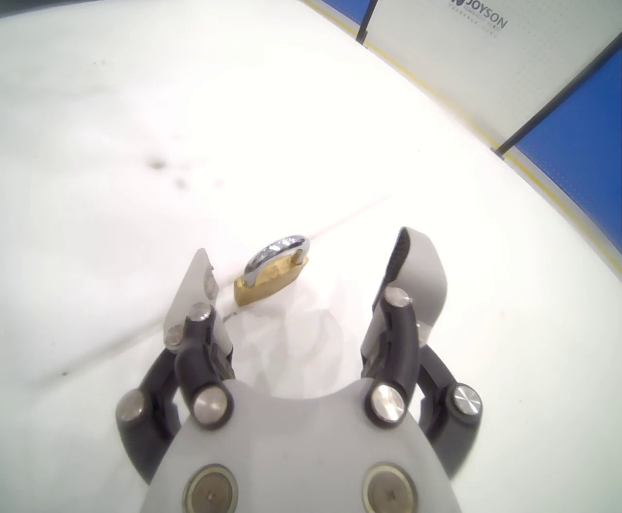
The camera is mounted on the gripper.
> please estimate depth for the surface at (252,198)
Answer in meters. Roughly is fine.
about 0.19 m
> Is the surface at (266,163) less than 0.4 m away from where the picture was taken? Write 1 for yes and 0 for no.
1
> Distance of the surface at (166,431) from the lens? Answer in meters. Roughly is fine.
about 0.07 m
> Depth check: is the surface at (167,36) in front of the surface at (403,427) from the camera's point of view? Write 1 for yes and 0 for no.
0
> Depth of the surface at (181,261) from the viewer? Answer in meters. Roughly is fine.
about 0.16 m
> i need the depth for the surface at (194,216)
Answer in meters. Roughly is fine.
about 0.17 m
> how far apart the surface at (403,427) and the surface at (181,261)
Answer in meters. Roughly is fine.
about 0.15 m
